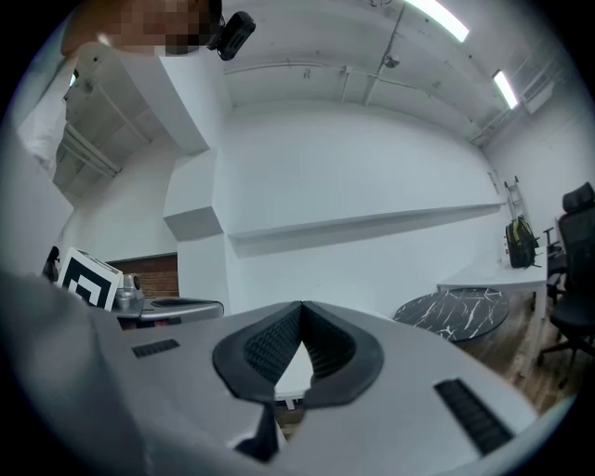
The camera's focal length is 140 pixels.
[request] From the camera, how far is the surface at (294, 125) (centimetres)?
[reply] That's 116.5 centimetres.
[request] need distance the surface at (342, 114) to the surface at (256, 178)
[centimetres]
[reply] They're about 124.2 centimetres apart.
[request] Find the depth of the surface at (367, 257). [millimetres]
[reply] Depth: 1050 millimetres.
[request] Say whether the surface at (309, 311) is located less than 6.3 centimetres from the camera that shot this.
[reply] no
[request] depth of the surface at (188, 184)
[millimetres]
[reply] Approximately 791 millimetres.
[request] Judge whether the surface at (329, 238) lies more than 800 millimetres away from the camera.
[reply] yes
